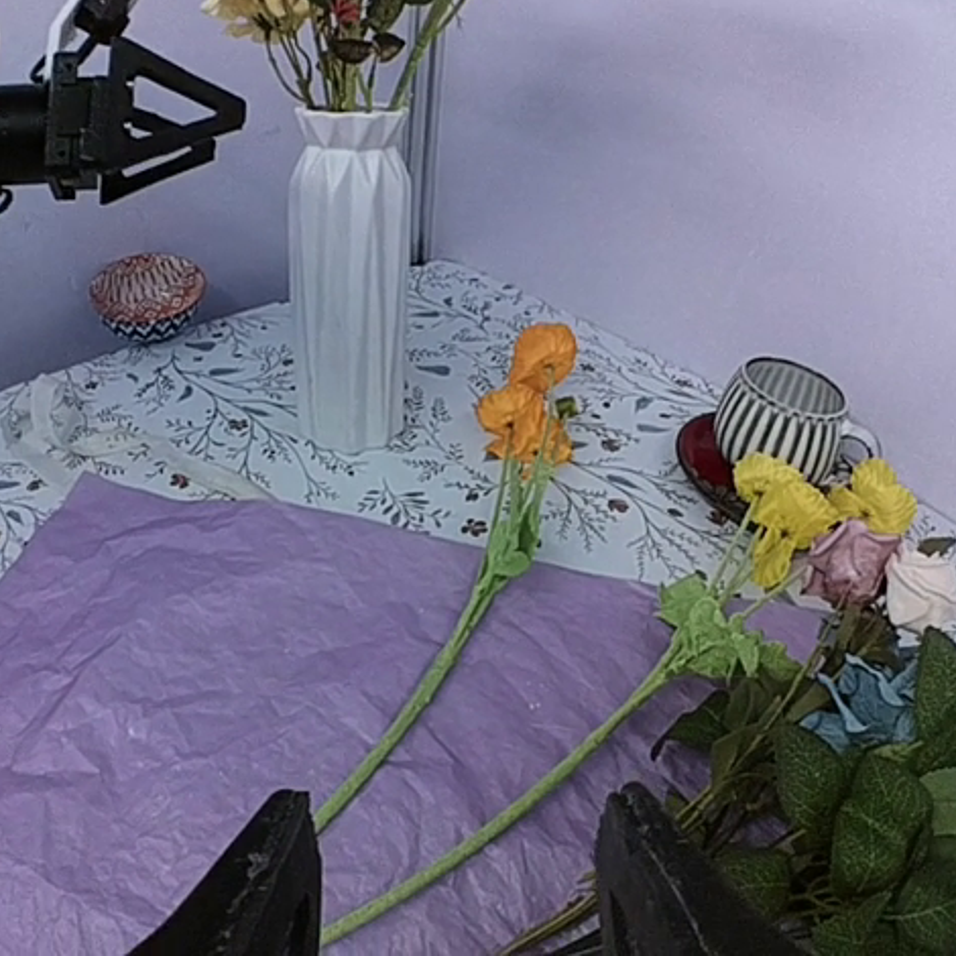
1. Along the direction of approach, how far does the stem @ (519,808) lie ahead of the tips? Measure in cm. Digits only.
12.4
2. Along the direction of approach, how far does the white vase @ (348,198) lie ahead of the tips? Measure in cm. Digits only.
36.1
3. Along the direction of approach, how far does the grey striped mug @ (782,411) lie ahead of the tips? Measure in cm. Digits only.
34.6
